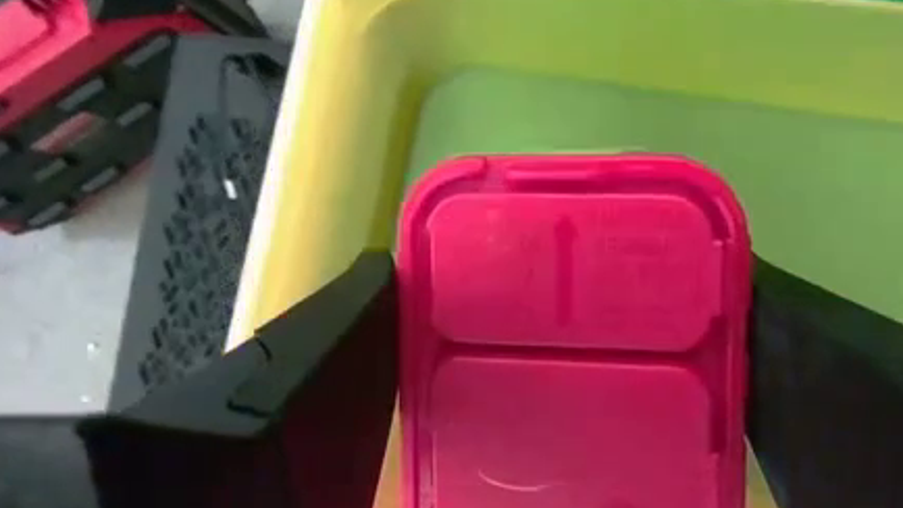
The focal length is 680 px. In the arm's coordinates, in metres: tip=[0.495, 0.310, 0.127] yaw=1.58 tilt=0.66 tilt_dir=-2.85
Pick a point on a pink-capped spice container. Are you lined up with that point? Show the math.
Pink-capped spice container: pixel (577, 252)
Going straight down, the gripper lands at: (554, 283)
Offset right in the picture ≈ 0.005 m
Offset up in the picture ≈ 0.002 m
Picture right, in the arm's axes = (cos(yaw), sin(yaw)) = (cos(1.58), sin(1.58)) = (-0.009, 1.000)
Picture up, in the arm's axes = (-sin(yaw), cos(yaw)) = (-1.000, -0.009)
Move = offset right × picture right + offset up × picture up = 0.005 × (-0.009, 1.000) + 0.002 × (-1.000, -0.009) = (-0.002, 0.005) m
Goal = tip + move = (0.495, 0.310) + (-0.002, 0.005) = (0.493, 0.315) m
Length of the move = √((-0.002)² + 0.005²) = 0.005 m
Lined up (within 0.02 m)? 0.005 < 0.02, so yes
